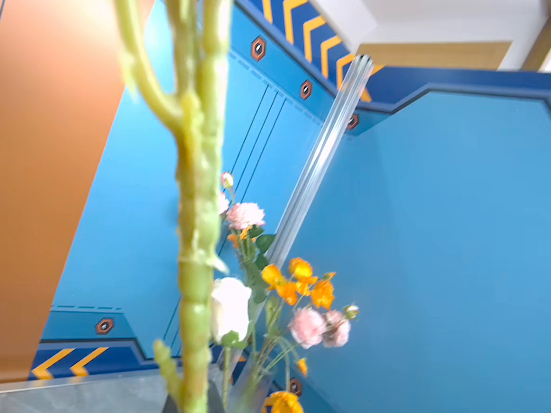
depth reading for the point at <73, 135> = 489 millimetres
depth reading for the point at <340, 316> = 764 millimetres
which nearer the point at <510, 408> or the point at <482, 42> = the point at <510, 408>
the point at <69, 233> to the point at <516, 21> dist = 2826 millimetres
